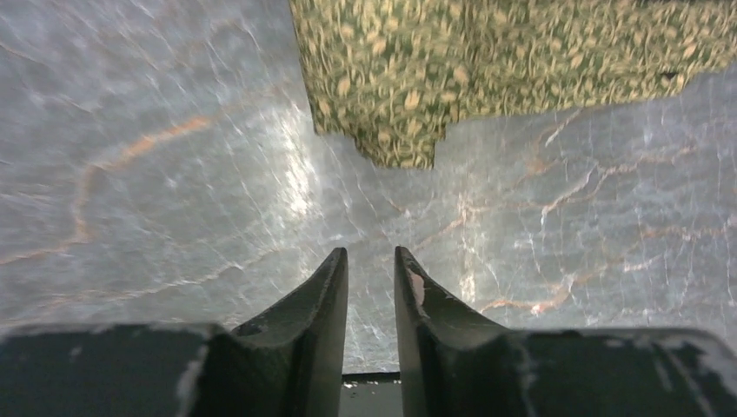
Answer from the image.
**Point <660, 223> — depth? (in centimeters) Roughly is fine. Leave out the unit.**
23

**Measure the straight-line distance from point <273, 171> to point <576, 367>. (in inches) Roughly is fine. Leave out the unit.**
8

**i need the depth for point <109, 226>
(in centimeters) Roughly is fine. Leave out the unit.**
22

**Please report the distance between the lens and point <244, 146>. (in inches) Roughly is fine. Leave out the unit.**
8

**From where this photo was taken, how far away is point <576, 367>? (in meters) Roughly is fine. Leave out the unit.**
0.03

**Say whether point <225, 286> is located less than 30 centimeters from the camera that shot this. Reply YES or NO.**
YES

